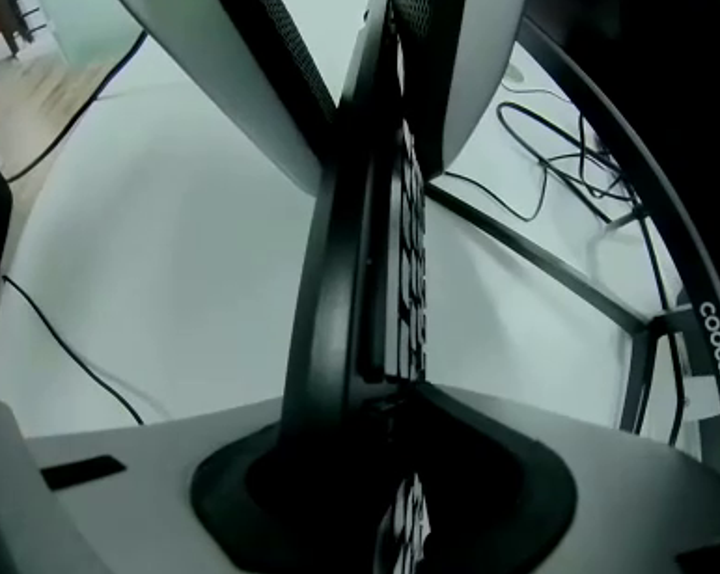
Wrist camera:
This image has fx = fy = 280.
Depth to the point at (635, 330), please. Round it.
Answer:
16 cm.
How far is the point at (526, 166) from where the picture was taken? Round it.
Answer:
23 cm.
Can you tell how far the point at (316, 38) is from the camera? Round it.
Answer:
25 cm.
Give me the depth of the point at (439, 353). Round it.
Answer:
17 cm.
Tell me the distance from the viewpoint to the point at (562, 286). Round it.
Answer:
19 cm.
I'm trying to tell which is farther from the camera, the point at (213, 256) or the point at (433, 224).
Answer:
The point at (433, 224).
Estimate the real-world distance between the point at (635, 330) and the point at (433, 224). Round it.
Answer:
18 cm.
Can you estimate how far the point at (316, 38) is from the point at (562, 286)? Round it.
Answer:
37 cm.
